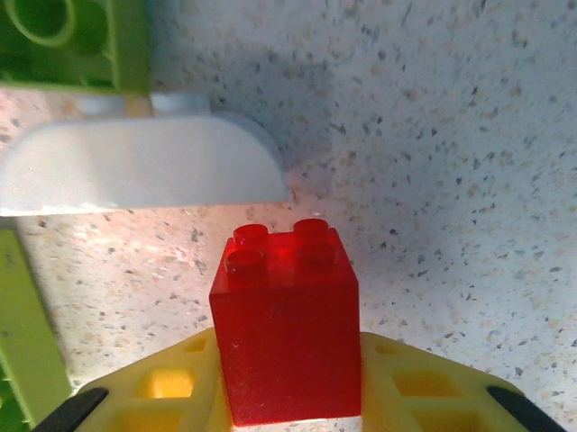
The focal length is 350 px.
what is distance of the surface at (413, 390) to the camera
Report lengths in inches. Roughly 2.8 in from the viewpoint.
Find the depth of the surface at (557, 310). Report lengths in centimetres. Close to 12.7 cm.
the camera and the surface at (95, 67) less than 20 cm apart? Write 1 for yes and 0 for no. 1
